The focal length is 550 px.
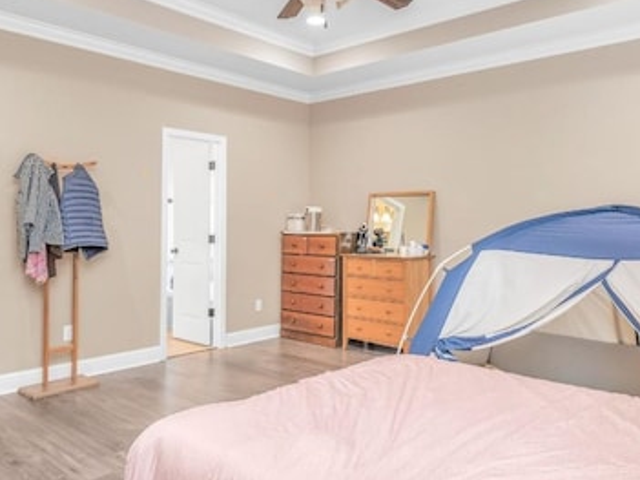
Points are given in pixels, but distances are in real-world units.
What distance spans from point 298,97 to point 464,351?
3.70 metres

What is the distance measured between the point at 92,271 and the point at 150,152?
3.73ft

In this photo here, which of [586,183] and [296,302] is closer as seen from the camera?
[586,183]

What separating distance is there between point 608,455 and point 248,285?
4167 mm

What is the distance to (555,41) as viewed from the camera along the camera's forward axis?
4446mm

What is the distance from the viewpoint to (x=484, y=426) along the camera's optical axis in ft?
6.61

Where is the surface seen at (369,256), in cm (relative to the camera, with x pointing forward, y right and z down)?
(519, 46, 15)

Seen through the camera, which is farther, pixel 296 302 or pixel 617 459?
pixel 296 302

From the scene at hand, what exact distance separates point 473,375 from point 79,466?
79.9 inches

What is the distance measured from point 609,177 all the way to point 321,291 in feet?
8.99

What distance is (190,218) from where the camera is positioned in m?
5.62

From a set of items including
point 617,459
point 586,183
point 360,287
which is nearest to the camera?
point 617,459

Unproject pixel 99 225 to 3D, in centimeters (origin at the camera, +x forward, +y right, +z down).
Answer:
(416, -169, -11)

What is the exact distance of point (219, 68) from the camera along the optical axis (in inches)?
203

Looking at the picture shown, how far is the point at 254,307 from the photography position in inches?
224

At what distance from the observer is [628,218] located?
121 inches

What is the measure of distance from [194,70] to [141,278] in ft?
6.47

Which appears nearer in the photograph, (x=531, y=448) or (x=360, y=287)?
(x=531, y=448)

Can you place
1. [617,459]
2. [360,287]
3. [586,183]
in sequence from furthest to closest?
1. [360,287]
2. [586,183]
3. [617,459]

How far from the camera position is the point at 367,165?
5.74m

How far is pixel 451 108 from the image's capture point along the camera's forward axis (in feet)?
16.9

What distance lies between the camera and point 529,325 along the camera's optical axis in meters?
3.16

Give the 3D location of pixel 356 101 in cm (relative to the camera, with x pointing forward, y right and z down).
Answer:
(583, 38, -148)
